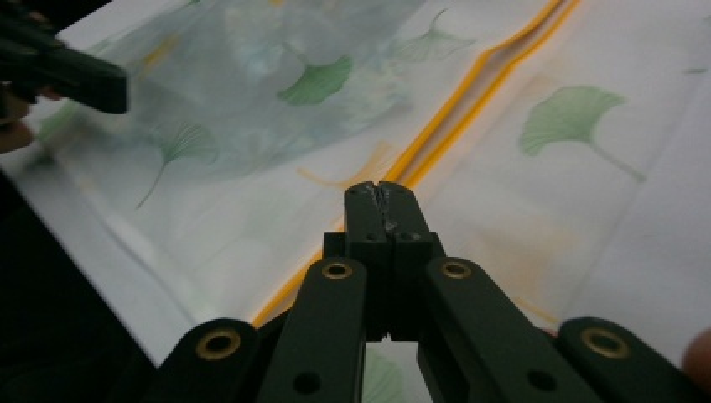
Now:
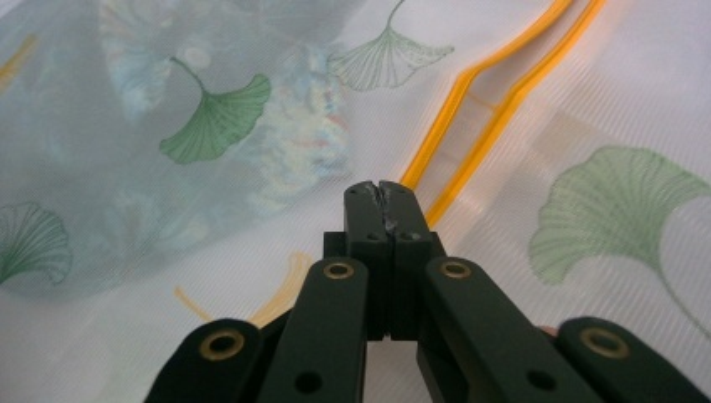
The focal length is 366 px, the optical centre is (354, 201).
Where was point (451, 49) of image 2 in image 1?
[475, 40]
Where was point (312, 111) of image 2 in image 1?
[382, 74]
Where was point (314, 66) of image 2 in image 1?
[382, 50]
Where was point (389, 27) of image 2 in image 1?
[434, 28]
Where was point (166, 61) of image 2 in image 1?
[279, 46]
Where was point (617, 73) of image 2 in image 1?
[572, 53]
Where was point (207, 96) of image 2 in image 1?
[309, 67]
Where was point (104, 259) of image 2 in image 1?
[237, 162]
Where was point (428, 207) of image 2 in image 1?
[460, 121]
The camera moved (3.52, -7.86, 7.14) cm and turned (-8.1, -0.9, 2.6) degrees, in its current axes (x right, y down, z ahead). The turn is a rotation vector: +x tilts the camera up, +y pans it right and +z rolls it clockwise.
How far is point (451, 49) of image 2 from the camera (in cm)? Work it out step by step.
In image 1: (475, 40)
Lens distortion: small
Corrected for the turn = (475, 40) rotated by (8.1, 0.9, -2.6) degrees = (482, -34)
Shift in y = -34 - 49 = -83 px
Pixels from centre = -34 - 201 = -235 px
Depth = (focal length * move down - pixels from centre * move ahead) / shift = (366 * (-7.86) - (-235) * 7.14) / (-83) = (-2876.76 - (-1677.9)) / (-83) = -1198.86 / (-83) = 14.4 cm
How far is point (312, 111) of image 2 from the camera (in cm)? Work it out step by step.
In image 1: (382, 74)
Lens distortion: small
Corrected for the turn = (382, 74) rotated by (8.1, 0.9, -2.6) degrees = (382, 11)
Shift in y = 11 - 111 = -100 px
Pixels from centre = 11 - 201 = -190 px
Depth = (focal length * move down - pixels from centre * move ahead) / shift = (366 * (-7.86) - (-190) * 7.14) / (-100) = (-2876.76 - (-1356.6)) / (-100) = -1520.16 / (-100) = 15.2 cm
